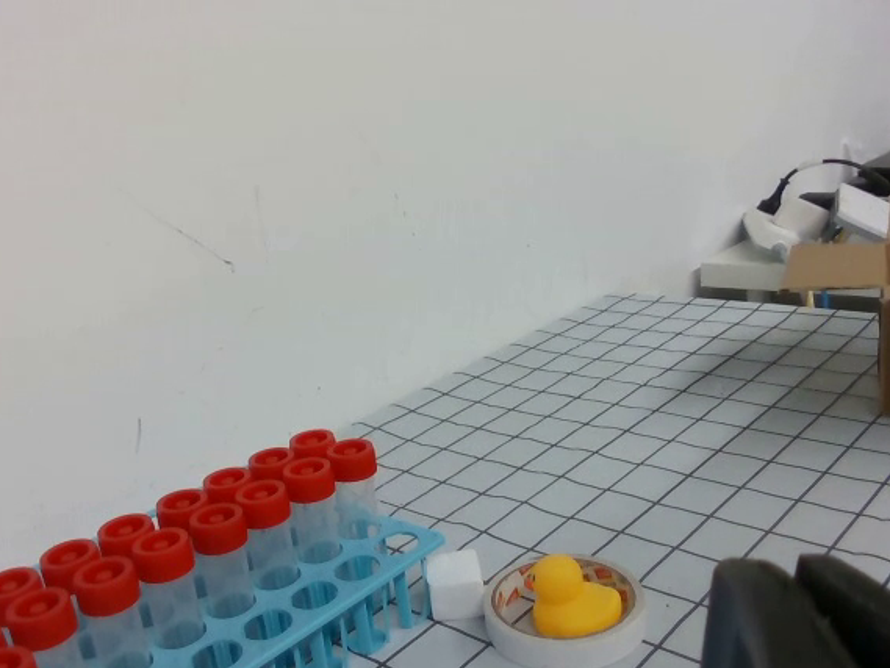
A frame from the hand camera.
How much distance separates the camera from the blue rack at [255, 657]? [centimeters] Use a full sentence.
From the lens, the blue rack at [255, 657] is about 48.3 centimeters away.
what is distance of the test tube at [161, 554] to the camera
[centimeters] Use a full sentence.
The range from the camera to the test tube at [161, 554] is 47.3 centimeters.
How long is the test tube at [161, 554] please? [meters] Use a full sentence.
The maximum extent of the test tube at [161, 554] is roughly 0.062 meters.
